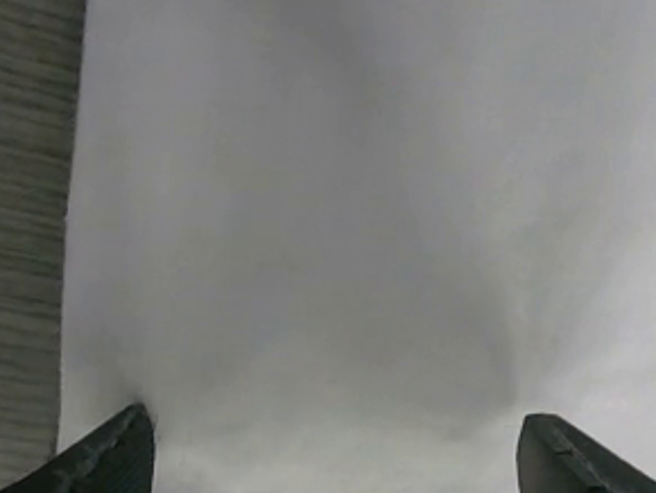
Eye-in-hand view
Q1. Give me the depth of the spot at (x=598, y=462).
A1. ~4.6 inches

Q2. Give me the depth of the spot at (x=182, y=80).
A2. ~4.8 inches

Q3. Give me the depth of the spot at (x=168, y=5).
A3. ~4.6 inches

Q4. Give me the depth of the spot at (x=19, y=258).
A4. ~5.3 inches

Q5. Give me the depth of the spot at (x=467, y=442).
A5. ~6.4 inches

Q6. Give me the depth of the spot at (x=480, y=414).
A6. ~6.3 inches

